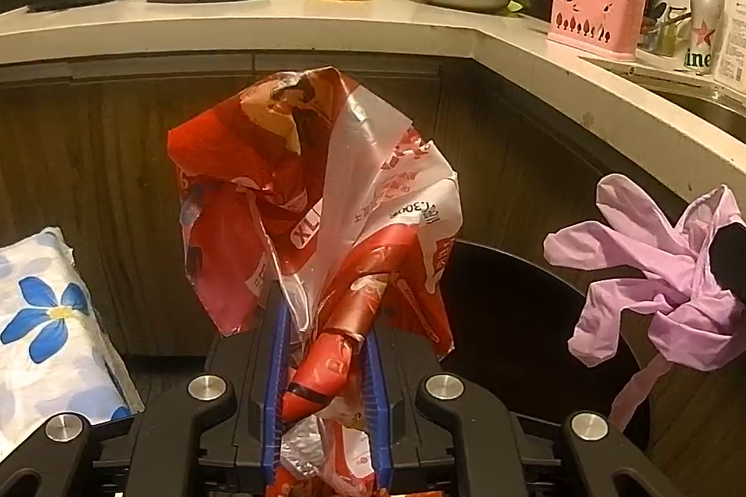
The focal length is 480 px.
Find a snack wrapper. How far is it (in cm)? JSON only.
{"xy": [308, 184], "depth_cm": 11.7}
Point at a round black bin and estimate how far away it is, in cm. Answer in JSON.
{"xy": [512, 316], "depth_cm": 29.2}
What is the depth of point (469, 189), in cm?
77.4
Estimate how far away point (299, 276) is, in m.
0.11
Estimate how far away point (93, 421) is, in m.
0.24
